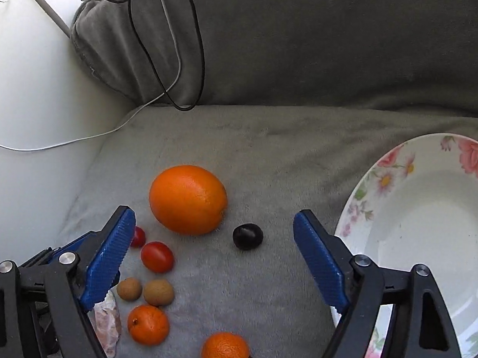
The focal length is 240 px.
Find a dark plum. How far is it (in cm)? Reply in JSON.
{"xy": [247, 235], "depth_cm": 18.0}
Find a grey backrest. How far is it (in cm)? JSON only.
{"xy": [325, 21], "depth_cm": 17.1}
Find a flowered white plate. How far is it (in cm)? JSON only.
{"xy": [399, 158], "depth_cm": 13.7}
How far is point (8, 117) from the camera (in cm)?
26.5
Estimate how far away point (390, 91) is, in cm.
19.3
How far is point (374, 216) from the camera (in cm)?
13.5
